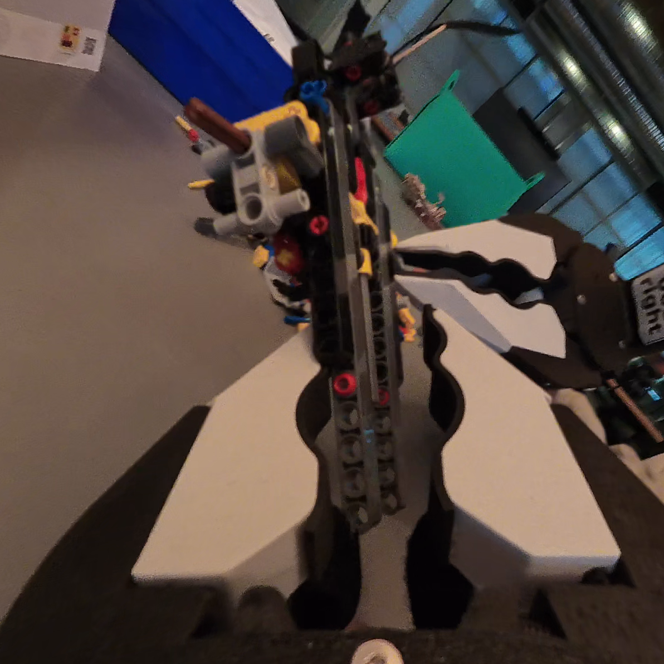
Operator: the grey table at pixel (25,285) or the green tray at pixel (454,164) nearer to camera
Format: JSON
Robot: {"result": "grey table"}
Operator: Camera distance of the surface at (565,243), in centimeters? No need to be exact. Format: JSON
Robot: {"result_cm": 23}
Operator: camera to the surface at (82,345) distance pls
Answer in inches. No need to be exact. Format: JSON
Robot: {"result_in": 8}
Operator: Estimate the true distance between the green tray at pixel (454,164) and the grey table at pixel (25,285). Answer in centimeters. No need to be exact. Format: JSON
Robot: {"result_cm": 133}
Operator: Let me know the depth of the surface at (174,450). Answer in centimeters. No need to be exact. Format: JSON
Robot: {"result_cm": 9}
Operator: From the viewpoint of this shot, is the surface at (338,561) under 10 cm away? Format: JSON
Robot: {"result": false}
